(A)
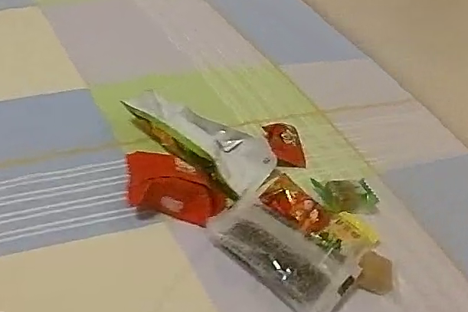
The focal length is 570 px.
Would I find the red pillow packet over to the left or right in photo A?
Left.
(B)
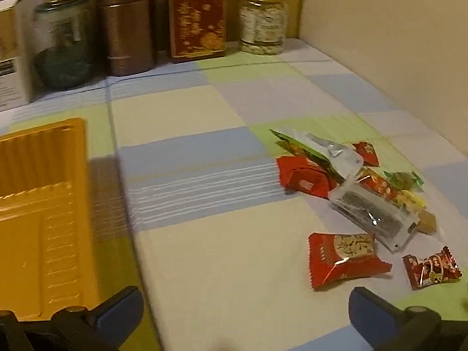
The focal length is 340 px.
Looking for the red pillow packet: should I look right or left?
Right.
